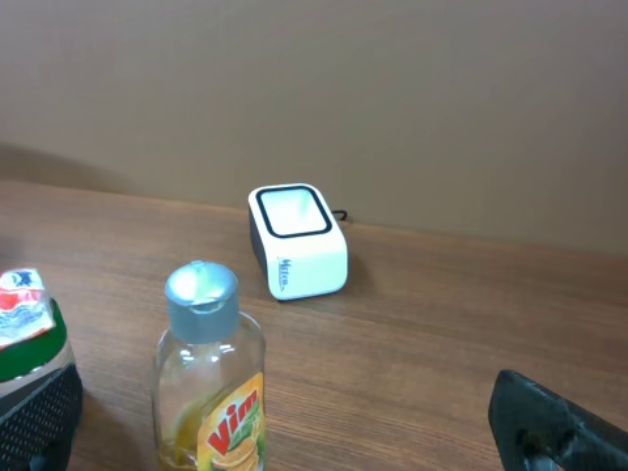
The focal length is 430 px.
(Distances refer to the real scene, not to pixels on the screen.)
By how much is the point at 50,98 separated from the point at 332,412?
0.671m

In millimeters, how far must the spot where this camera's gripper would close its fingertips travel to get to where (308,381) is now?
270

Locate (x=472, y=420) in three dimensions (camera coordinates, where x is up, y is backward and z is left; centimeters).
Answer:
(-13.8, -32.3, -11.8)

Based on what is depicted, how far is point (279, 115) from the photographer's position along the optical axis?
23.57 inches

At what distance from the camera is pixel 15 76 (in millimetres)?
664

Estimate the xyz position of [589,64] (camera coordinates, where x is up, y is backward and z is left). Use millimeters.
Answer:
(192, -494, -309)

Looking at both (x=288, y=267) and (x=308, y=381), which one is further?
(x=288, y=267)

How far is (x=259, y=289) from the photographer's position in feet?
1.537

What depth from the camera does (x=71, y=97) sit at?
0.658 metres

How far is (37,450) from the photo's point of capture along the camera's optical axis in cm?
7.7

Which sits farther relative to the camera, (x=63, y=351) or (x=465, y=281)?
(x=465, y=281)

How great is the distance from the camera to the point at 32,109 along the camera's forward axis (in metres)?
0.684

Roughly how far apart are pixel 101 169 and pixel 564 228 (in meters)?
0.719

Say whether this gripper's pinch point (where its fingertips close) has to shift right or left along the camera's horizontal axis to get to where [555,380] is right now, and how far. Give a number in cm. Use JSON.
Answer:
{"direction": "right", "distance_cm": 20.8}

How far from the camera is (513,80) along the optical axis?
517 mm

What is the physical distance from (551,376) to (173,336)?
13.06 inches

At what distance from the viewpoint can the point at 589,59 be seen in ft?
1.614

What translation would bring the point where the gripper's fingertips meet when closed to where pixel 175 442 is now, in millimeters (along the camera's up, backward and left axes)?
(-64, -102, 59)

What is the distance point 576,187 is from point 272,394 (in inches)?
18.37

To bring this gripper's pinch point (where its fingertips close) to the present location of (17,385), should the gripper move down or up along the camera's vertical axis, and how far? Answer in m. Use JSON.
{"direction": "down", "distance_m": 0.061}

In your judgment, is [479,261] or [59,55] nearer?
[479,261]

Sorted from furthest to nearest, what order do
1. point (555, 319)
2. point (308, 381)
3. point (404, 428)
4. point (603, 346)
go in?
point (555, 319) → point (603, 346) → point (308, 381) → point (404, 428)

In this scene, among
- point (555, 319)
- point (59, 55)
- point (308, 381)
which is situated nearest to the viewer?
point (308, 381)

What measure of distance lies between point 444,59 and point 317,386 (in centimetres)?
41.0

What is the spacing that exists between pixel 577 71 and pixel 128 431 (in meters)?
0.580

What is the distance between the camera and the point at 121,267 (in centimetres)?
49.9

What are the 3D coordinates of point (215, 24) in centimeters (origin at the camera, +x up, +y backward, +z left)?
(28.5, -56.1, 13.3)
